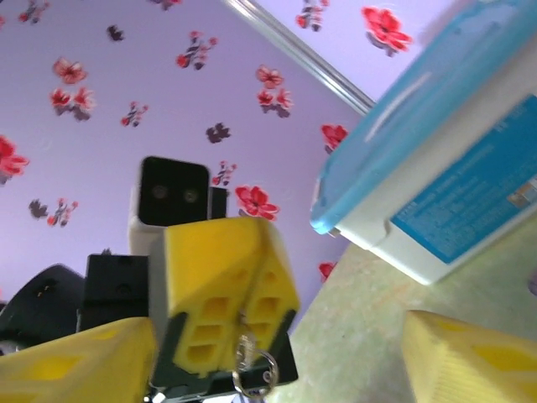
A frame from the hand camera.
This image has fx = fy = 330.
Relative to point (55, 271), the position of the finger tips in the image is lower.
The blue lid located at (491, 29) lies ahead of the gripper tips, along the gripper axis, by 288 mm.
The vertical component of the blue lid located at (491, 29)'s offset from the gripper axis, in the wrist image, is 93 mm up.
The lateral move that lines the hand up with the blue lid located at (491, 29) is 213 mm right.
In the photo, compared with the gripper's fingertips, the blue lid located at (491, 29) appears higher.
